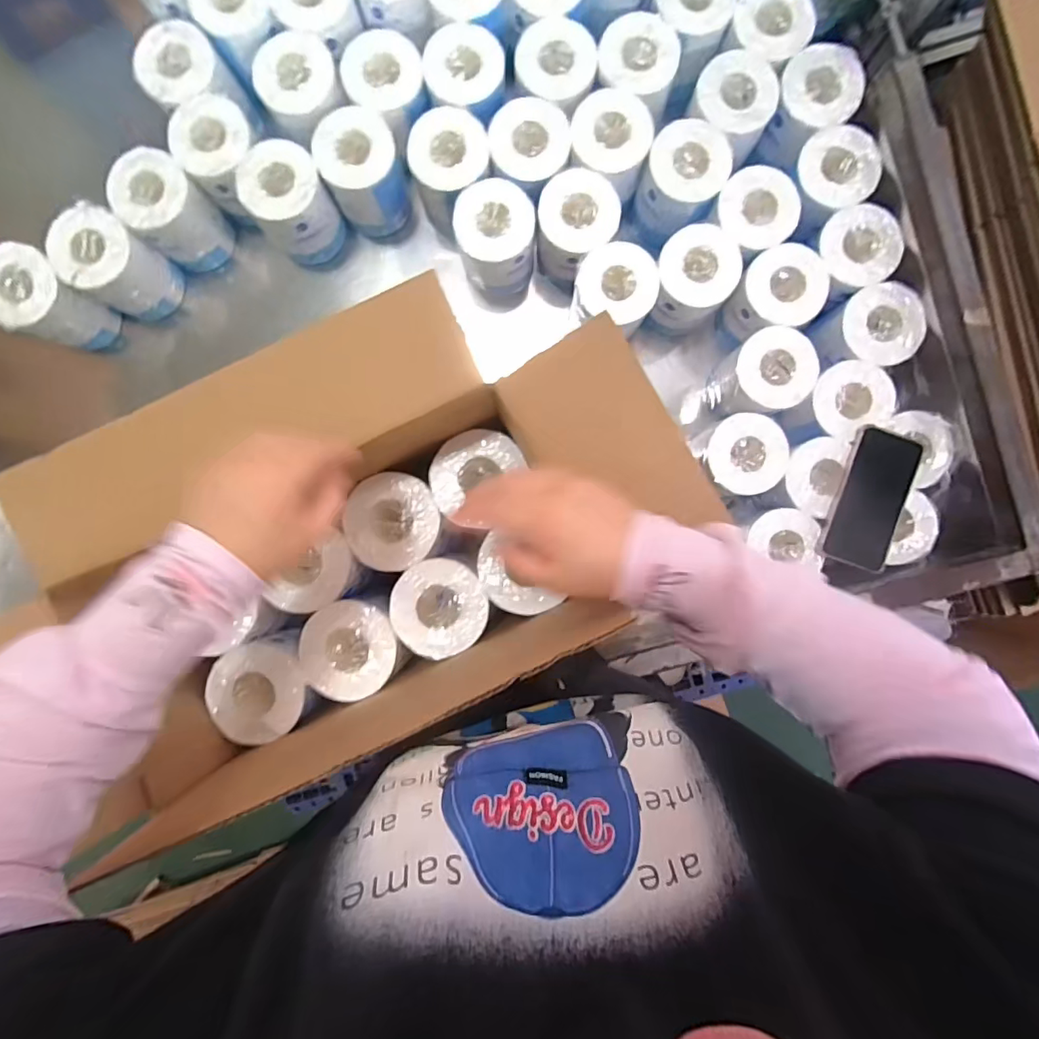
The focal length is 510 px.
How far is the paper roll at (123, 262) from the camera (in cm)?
68.4
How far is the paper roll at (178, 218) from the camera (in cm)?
67.5
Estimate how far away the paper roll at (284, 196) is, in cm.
68.1
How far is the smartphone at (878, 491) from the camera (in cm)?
61.8
